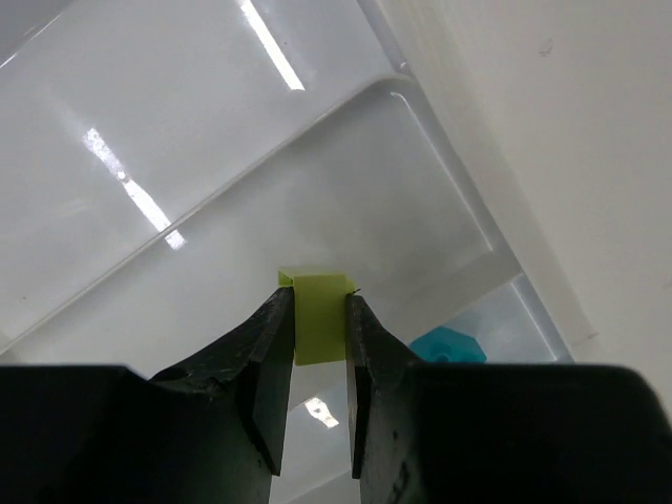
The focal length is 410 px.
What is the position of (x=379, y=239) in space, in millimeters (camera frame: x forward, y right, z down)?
(203, 21, -8)

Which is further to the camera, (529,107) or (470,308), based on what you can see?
(470,308)

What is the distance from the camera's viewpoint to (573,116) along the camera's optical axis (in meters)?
0.191

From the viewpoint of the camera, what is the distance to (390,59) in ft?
0.586

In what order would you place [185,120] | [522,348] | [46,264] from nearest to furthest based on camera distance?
[185,120] < [46,264] < [522,348]

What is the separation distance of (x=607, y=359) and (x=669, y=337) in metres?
0.037

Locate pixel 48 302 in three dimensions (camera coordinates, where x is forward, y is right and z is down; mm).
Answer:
(212, -149, 24)

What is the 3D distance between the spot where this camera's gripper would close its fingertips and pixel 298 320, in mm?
11

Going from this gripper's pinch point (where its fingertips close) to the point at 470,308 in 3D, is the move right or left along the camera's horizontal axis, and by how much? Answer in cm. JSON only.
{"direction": "right", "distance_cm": 7.7}

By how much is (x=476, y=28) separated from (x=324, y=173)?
9.1 cm

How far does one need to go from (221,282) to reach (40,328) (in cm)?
10.1

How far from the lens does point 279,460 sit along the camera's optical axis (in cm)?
12.5

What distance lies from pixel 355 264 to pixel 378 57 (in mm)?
95

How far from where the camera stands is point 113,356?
22.2 cm

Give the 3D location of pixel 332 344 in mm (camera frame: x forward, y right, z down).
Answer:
(147, -1, 32)

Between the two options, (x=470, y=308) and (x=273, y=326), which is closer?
(x=273, y=326)

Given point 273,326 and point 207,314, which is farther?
point 207,314

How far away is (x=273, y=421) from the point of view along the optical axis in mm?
109

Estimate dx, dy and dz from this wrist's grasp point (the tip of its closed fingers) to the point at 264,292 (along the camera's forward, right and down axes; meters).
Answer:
(0.062, -0.031, 0.002)

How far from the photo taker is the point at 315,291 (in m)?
0.144

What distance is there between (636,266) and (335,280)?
0.573ft

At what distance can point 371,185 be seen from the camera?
7.65 inches

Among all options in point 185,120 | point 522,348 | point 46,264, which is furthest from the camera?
point 522,348

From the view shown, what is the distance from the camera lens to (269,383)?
98mm

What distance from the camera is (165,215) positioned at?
0.197m

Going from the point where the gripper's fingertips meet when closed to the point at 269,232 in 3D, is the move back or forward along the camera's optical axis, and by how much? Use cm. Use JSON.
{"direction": "forward", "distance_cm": 5.1}

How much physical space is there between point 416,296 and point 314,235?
0.061 meters
